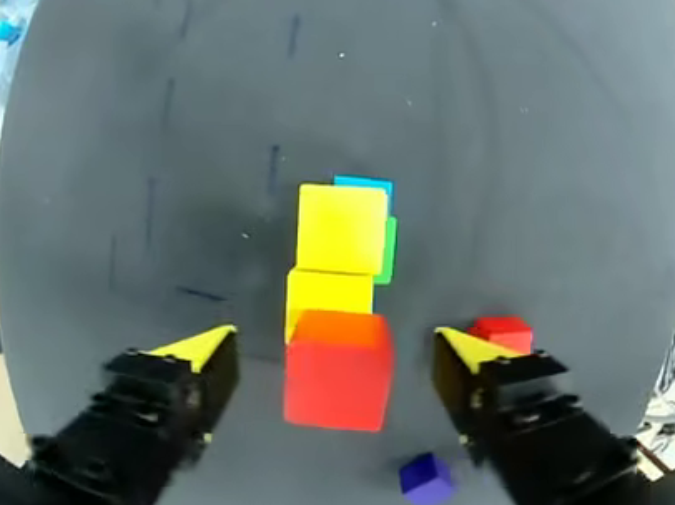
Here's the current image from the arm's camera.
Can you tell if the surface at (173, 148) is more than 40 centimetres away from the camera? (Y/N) N
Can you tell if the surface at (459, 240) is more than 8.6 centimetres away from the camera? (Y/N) Y
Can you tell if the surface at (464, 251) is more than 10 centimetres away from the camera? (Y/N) Y
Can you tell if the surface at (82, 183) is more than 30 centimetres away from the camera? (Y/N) N
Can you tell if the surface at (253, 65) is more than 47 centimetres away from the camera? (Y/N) N
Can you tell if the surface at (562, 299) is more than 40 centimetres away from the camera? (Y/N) N
